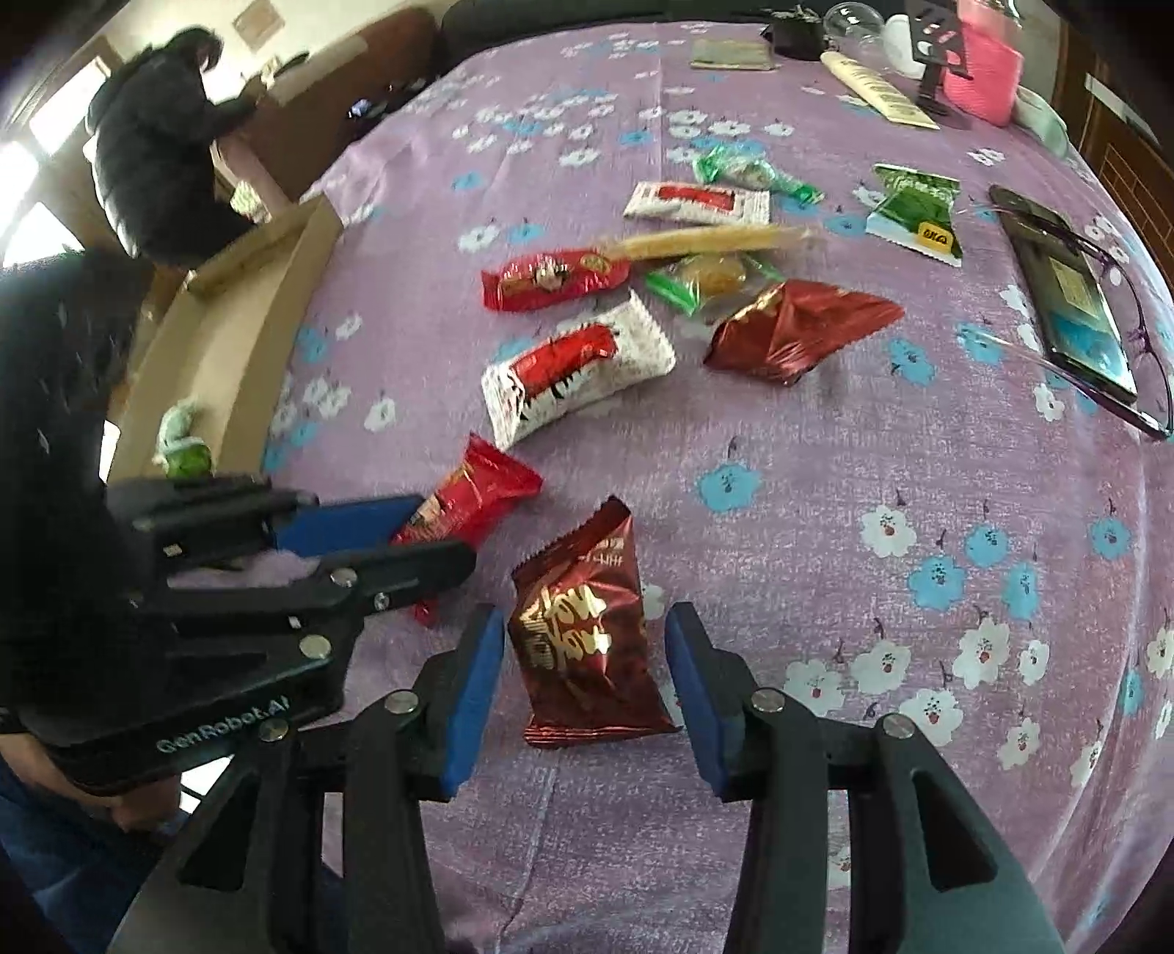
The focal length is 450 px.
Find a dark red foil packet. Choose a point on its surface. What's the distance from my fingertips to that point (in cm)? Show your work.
Where the fingertips would meet: pixel (589, 620), depth ≈ 12.9 cm
Dark red foil packet: pixel (577, 624), depth ≈ 11.2 cm
Ahead = object depth - fingertip depth = 11.2 - 12.9 = -1.7 cm
Right of the fingertips ≈ -0.3 cm
Down from the fingertips ≈ -0.4 cm
Distance = √(ahead² + right² + down²) = √((-1.7)² + (-0.3)² + (-0.4)²) = 1.8 cm
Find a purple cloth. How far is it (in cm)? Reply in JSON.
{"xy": [927, 531], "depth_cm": 12.2}
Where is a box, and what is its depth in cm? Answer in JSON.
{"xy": [221, 346], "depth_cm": 27.2}
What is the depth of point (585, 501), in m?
0.157
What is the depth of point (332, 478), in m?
0.192
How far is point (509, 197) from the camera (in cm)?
23.9
